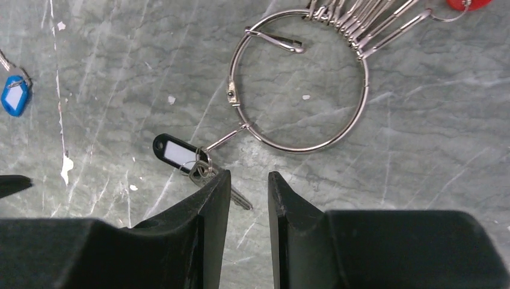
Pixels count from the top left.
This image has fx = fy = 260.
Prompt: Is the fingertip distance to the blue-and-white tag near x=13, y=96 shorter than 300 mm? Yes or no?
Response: Yes.

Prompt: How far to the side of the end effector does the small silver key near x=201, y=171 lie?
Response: The left/right displacement of the small silver key near x=201, y=171 relative to the tool tip is 39 mm to the left.

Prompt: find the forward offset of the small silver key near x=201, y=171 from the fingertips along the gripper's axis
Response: Projected onto the approach axis, the distance from the fingertips to the small silver key near x=201, y=171 comes to 30 mm.

